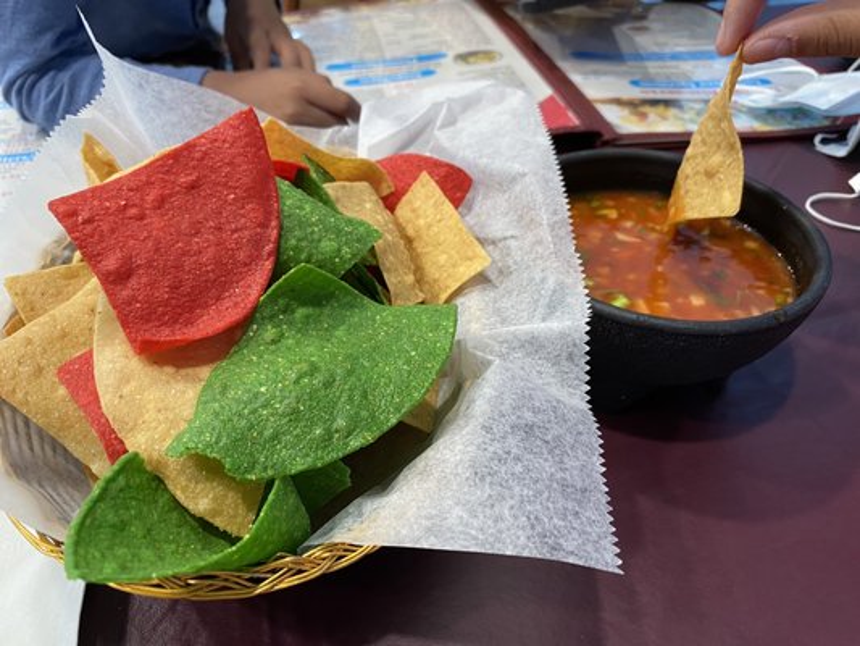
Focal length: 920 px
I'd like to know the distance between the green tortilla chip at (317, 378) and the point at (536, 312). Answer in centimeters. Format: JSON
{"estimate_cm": 9.2}

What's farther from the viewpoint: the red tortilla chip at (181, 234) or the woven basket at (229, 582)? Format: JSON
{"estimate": "red tortilla chip"}

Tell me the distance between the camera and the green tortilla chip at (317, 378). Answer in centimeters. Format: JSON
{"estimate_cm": 28.7}

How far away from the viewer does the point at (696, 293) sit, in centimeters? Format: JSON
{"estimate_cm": 35.1}

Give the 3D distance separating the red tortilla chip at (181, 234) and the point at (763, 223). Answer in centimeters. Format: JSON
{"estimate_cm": 22.6}

